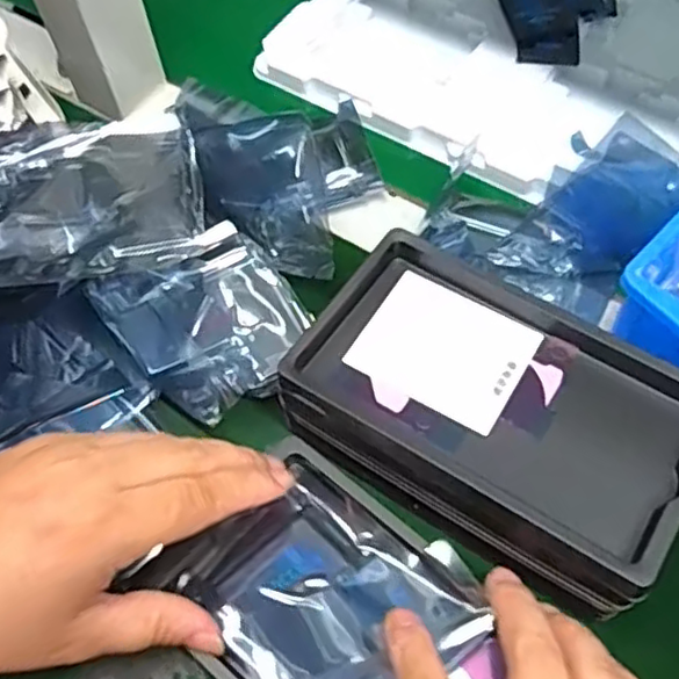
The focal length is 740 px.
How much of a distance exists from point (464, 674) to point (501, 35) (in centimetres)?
37.3

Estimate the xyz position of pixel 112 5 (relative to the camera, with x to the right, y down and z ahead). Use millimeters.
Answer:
(-123, -181, 413)

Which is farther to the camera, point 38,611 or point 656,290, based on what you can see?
point 656,290

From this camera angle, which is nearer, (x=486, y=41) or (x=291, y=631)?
(x=291, y=631)

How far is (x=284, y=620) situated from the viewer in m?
0.282

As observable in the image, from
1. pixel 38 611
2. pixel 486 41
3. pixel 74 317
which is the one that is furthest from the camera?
pixel 486 41

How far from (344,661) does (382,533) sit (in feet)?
0.178

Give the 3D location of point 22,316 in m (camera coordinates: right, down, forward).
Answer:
(-0.156, -0.011, 0.371)

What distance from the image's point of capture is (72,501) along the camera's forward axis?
0.774 ft

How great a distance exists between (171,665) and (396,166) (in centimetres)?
30.0

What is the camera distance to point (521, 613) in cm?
25.5

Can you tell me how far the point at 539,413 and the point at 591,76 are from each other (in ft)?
0.846

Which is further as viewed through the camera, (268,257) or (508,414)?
(268,257)

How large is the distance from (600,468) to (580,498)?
0.016m

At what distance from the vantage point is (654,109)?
44.2 cm

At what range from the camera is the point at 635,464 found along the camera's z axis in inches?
11.29

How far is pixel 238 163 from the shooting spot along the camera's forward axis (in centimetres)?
40.0

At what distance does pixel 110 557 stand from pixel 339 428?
0.348ft

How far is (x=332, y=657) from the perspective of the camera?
27.3 cm

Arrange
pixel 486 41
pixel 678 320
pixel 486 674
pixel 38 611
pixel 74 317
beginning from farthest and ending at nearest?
pixel 486 41 → pixel 74 317 → pixel 678 320 → pixel 486 674 → pixel 38 611

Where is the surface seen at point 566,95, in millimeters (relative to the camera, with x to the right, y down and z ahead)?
(138, -147, 456)

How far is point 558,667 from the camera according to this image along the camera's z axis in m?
0.236

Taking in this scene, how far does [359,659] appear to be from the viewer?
10.66 inches
